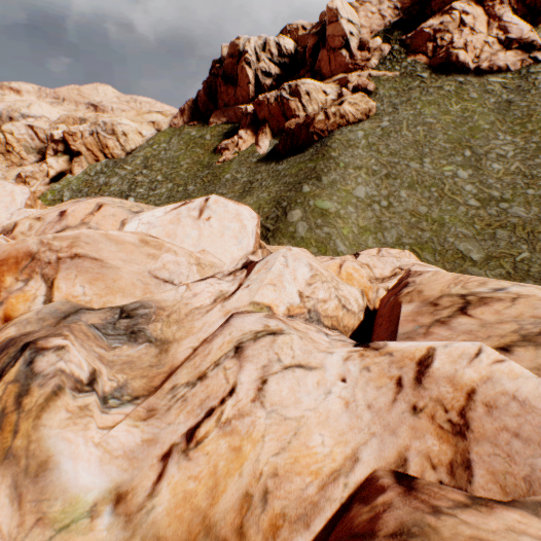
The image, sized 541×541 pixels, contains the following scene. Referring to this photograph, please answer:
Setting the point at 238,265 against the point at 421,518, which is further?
the point at 238,265

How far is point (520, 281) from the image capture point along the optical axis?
783 inches

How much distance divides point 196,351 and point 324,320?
4180 millimetres

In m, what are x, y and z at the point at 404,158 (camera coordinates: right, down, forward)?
(12.52, -10.43, 30.37)

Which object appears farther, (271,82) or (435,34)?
(271,82)

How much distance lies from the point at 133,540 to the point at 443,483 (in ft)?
14.4

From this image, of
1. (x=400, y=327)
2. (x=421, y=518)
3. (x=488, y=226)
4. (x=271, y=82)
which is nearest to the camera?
(x=421, y=518)

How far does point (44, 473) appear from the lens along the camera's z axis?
511cm

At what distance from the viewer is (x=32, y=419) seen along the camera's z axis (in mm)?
5485

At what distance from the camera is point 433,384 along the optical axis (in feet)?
17.7

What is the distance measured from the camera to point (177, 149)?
1957 inches

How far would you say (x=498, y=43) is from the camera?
3814 cm

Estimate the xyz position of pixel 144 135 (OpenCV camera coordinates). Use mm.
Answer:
(-21370, -23077, 55878)

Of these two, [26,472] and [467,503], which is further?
[26,472]

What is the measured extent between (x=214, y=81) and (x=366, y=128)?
31.4 m

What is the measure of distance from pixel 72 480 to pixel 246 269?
7.16 m

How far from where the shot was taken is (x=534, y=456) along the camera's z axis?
4108 millimetres

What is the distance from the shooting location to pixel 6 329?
795cm

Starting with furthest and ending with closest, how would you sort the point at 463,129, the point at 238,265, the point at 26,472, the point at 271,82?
1. the point at 271,82
2. the point at 463,129
3. the point at 238,265
4. the point at 26,472

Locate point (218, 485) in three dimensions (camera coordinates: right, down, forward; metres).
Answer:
(-0.78, 3.23, 5.00)

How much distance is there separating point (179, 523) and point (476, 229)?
26.1 metres

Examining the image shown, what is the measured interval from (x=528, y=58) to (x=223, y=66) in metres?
40.6

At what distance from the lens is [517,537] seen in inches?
136
